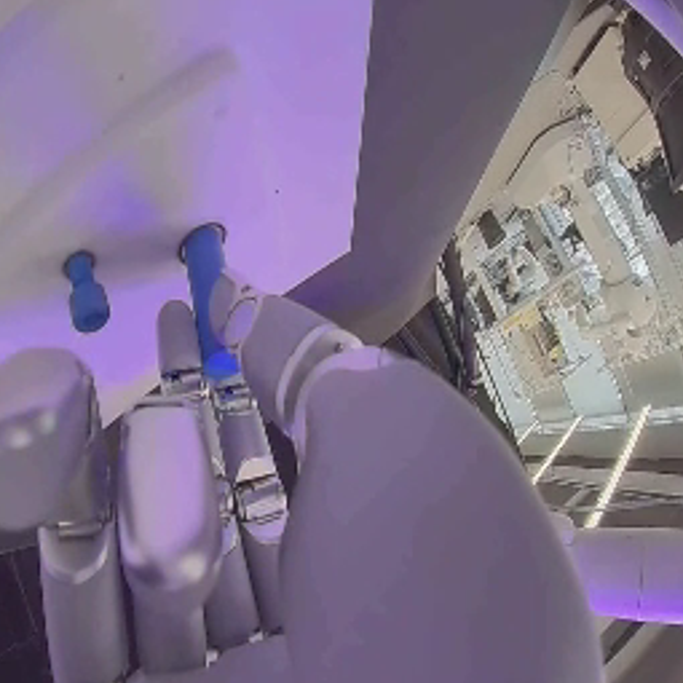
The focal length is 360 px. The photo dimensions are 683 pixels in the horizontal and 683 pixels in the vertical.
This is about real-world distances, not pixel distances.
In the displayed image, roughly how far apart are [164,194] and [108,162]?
26 mm

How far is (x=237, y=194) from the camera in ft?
0.475

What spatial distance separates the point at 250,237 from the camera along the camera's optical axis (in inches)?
6.87

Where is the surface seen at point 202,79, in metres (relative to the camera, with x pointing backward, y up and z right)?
(-0.094, 0.064, -0.040)

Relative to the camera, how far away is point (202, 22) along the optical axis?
8.1cm

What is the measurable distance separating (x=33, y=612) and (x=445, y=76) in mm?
996

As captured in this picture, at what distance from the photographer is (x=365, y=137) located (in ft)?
0.555

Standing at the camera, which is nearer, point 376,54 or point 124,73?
point 124,73

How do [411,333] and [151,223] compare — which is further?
[411,333]

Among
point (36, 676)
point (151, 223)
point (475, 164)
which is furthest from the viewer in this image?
point (36, 676)

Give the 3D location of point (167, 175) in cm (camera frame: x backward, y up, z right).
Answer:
(-11.1, 4.7, -5.8)

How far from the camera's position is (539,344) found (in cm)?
310.0

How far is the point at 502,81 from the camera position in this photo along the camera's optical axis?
0.633 ft

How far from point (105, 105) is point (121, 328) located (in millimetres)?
97

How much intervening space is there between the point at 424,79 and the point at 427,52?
0.049 ft

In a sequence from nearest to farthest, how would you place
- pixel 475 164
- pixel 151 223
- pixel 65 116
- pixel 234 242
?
pixel 65 116 → pixel 151 223 → pixel 234 242 → pixel 475 164

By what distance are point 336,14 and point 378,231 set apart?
6.65 inches

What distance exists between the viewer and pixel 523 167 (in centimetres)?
220.5

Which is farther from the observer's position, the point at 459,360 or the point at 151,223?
the point at 459,360

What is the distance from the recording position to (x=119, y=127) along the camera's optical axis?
86mm

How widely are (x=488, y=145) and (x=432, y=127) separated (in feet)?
0.292

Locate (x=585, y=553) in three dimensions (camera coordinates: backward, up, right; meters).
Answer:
(-0.346, -0.192, 0.299)

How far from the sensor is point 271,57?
0.104 meters
